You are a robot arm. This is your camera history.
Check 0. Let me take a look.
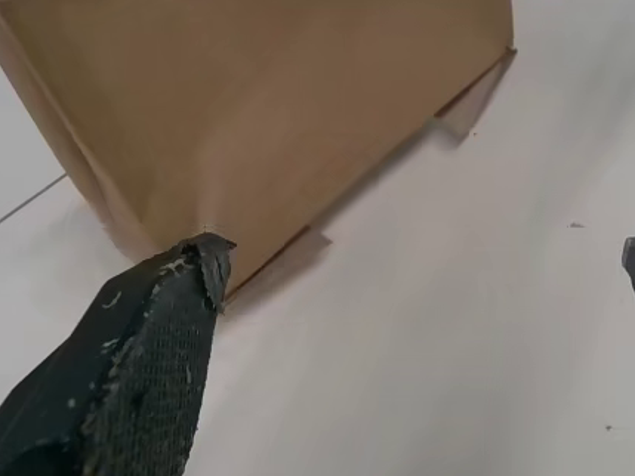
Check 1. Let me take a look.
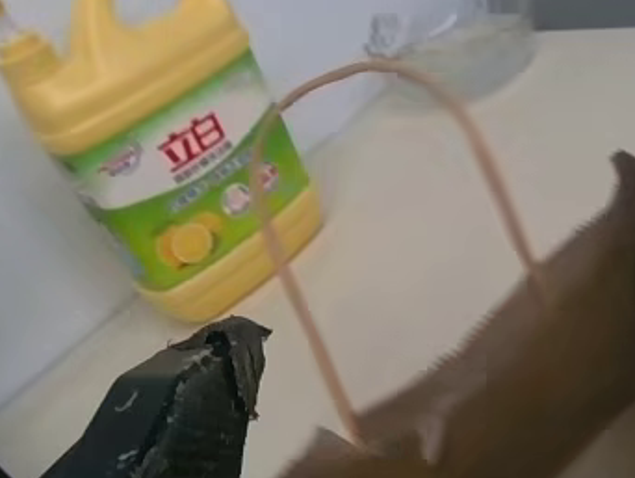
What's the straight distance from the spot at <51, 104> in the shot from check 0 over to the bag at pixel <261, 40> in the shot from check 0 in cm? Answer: 6.9 centimetres
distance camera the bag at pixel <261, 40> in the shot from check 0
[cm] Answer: 19.8 centimetres
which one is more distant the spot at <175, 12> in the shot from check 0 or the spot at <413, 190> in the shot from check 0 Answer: The spot at <413, 190> in the shot from check 0
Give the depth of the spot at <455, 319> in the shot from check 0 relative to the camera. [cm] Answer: 23.6 centimetres
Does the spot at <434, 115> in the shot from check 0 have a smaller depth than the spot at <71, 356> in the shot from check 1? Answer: Yes
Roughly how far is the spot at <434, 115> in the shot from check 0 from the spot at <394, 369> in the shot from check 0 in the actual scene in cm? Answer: 14.1 centimetres
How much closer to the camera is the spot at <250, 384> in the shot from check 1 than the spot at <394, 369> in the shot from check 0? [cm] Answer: 12.5 centimetres
